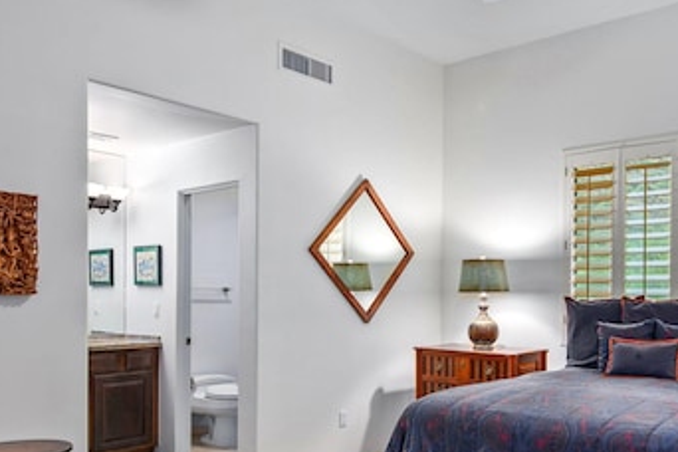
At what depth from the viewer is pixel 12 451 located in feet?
10.5

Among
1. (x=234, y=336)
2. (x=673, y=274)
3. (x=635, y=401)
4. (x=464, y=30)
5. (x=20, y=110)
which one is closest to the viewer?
(x=635, y=401)

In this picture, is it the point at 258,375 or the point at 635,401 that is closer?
the point at 635,401

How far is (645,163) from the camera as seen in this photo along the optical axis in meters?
4.52

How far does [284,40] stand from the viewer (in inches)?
189

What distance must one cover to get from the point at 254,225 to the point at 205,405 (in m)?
1.80

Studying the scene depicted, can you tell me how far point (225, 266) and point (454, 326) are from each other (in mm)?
2156

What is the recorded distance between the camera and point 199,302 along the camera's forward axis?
6610 mm

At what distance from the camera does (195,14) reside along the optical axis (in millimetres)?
4305

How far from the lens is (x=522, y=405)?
2.96 meters

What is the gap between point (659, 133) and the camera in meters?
4.48

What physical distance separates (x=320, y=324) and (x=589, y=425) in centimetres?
252

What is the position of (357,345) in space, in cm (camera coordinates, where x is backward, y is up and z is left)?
(-507, -90, -15)

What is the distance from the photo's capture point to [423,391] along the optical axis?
16.7 feet

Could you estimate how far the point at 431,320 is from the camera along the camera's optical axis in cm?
569

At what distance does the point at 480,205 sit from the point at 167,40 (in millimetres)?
2672

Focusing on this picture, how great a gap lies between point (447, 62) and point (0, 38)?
3.46m

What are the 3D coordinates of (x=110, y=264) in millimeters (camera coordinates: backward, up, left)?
(-6290, -359, 1941)

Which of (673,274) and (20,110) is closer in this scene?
(20,110)

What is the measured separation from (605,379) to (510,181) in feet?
7.10

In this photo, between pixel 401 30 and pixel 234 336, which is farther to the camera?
pixel 234 336

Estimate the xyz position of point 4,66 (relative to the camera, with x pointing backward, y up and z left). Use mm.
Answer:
(-3549, 725, 1520)

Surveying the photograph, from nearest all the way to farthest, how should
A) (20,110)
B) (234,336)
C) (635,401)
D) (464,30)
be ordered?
(635,401) < (20,110) < (464,30) < (234,336)
